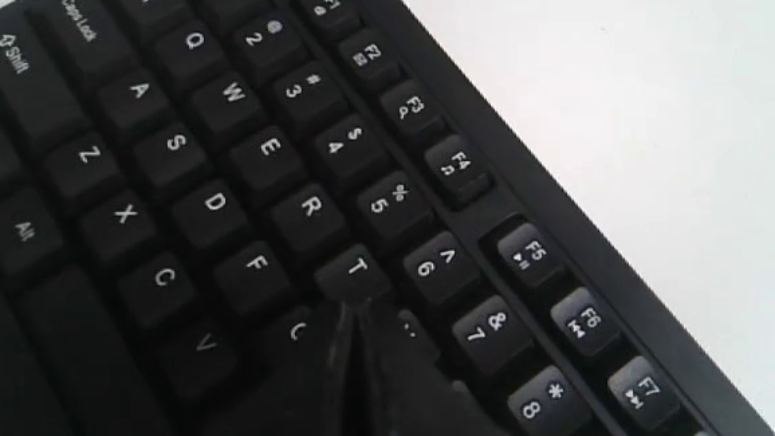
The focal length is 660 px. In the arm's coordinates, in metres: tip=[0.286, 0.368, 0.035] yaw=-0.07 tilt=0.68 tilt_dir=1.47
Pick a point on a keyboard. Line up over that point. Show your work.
Keyboard: pixel (209, 137)
Spot straight below the gripper: (346, 390)
Gap right in the image ~ -0.035 m
Gap up in the image ~ 0.061 m
Image right, in the arm's axes = (cos(yaw), sin(yaw)) = (cos(-0.07), sin(-0.07)) = (0.998, -0.070)
Image up, in the arm's axes = (-sin(yaw), cos(yaw)) = (0.070, 0.998)
Move = gap right * image right + gap up * image up = -0.035 * (0.998, -0.070) + 0.061 * (0.070, 0.998) = (-0.031, 0.063) m
Goal = tip + move = (0.286, 0.368) + (-0.031, 0.063) = (0.255, 0.431) m
Length of the move = sqrt((-0.031)**2 + 0.063**2) = 0.070 m
Already lined up (within 0.02 m)? 0.070 >= 0.02, so no
